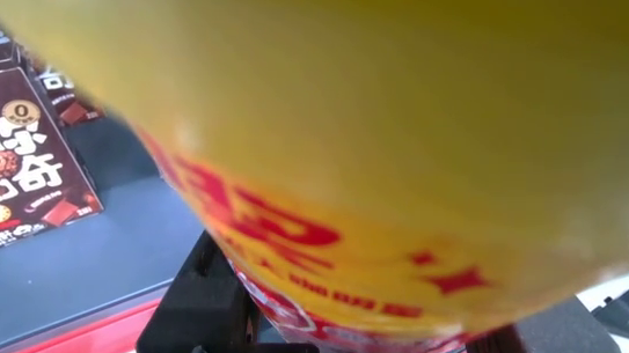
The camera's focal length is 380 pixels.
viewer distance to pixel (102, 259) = 31.8 centimeters
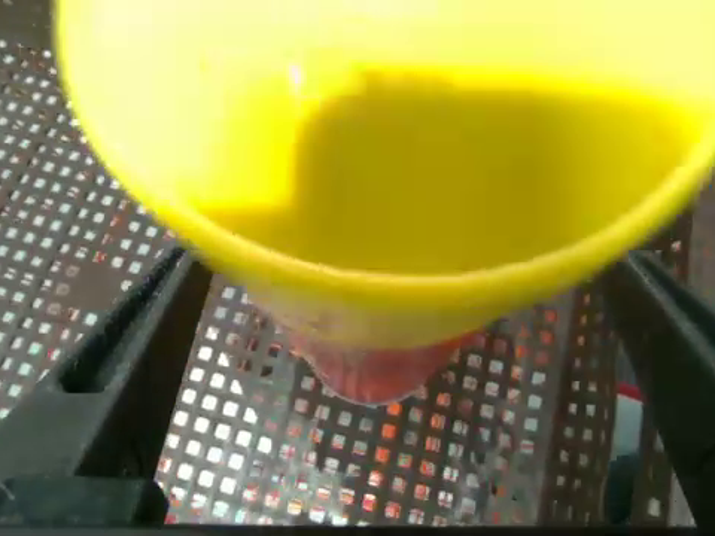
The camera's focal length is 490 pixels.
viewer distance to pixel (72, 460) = 7.0 centimeters
